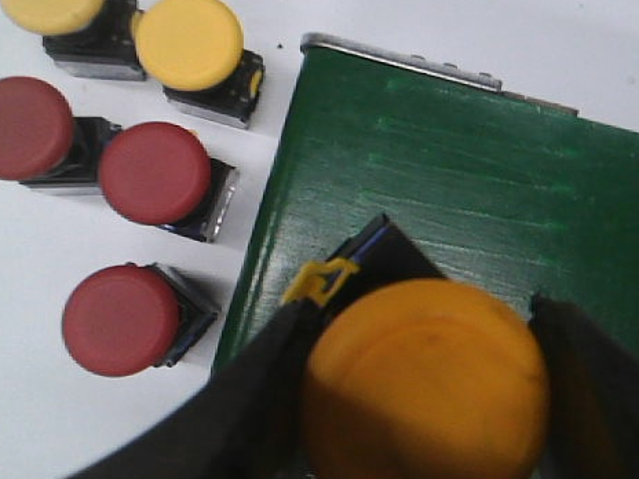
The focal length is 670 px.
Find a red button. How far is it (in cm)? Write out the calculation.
Position in the image: (26, 121)
Endpoints: (26, 77), (26, 178)
Span in pixels = 178 - 77 = 101 px
Actual span ≈ 3.6 cm
Depth = focal length × actual span / span in pixels = 670 × 3.6 / 101 = 23.9 cm
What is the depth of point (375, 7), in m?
0.342
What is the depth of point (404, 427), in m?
0.100
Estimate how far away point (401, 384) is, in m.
0.101
